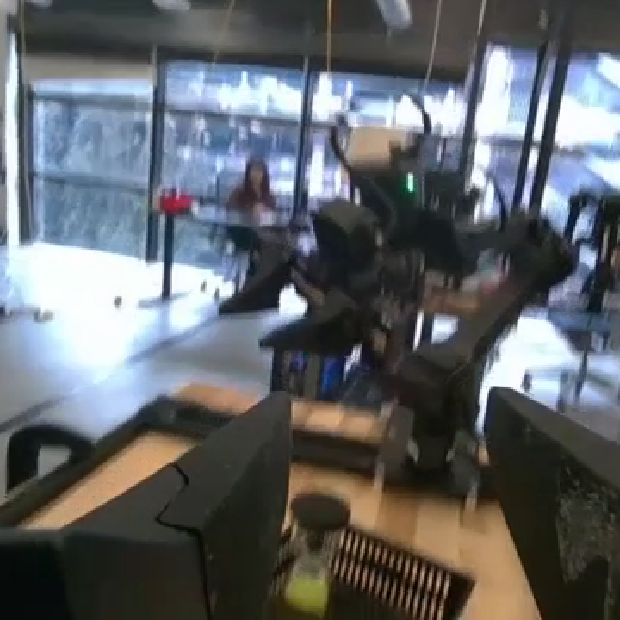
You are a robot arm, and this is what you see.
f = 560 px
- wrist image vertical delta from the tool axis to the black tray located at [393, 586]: down by 31.5cm
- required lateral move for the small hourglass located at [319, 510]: left
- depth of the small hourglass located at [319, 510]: 42.0cm
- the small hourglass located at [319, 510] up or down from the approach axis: down
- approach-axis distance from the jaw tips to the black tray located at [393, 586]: 26.2cm
